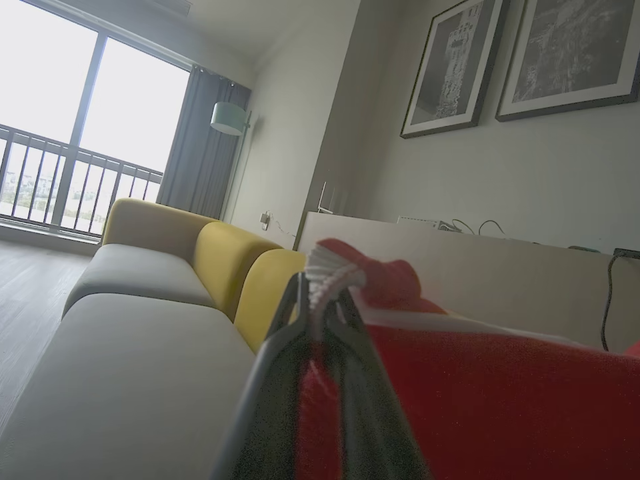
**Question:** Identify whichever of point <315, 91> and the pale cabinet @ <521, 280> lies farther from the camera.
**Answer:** Point <315, 91>

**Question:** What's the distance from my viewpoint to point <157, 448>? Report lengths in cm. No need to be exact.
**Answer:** 50 centimeters

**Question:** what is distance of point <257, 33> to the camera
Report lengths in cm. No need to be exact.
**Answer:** 303 centimeters

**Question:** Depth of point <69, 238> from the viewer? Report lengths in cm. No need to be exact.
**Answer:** 297 centimeters

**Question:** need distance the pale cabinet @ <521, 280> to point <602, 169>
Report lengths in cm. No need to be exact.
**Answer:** 46 centimeters

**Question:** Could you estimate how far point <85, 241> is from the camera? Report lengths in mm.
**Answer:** 3008 millimeters

